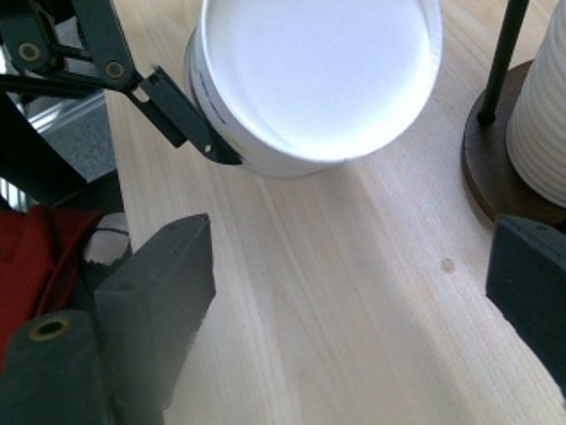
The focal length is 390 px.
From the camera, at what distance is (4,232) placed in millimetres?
333

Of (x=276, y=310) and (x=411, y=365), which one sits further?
(x=276, y=310)

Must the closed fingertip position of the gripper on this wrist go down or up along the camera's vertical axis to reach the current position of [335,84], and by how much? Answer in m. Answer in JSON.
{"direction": "up", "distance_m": 0.036}

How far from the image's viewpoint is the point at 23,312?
254 mm

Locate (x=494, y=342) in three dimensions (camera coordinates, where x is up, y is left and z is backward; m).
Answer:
(-0.055, -0.089, -0.154)

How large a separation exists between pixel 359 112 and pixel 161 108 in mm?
68

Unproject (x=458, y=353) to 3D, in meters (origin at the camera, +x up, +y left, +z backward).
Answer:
(-0.060, -0.075, -0.157)

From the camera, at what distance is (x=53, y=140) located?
1.251 m

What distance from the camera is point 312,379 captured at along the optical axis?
0.172 meters

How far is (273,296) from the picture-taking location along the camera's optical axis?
191 mm

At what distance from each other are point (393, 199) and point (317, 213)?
40 mm

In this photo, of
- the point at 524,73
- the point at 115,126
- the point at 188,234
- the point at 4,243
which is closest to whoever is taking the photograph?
the point at 188,234

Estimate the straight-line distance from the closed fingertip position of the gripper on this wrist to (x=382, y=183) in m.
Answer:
0.093

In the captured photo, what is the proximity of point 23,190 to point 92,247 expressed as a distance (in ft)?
0.672

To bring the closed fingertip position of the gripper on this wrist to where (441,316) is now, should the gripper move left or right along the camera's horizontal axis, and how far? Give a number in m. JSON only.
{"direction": "right", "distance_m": 0.051}

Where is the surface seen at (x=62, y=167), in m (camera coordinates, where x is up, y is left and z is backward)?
(0.055, 0.266, -0.489)

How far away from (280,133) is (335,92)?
0.053 ft

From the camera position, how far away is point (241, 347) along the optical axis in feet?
0.612

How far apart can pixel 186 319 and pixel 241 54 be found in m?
0.056

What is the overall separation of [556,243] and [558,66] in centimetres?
7.7

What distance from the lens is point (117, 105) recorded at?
0.278m

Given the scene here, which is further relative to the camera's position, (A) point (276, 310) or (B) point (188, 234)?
(A) point (276, 310)

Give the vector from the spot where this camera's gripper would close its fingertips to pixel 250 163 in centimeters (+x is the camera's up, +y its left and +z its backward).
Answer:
(2.3, 2.9, -2.1)

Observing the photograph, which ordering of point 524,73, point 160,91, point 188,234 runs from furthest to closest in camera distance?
point 524,73, point 160,91, point 188,234

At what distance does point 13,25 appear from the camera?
11.3 centimetres

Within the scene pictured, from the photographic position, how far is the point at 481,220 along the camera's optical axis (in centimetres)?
17.3

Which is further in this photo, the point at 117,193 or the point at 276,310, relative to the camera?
the point at 117,193
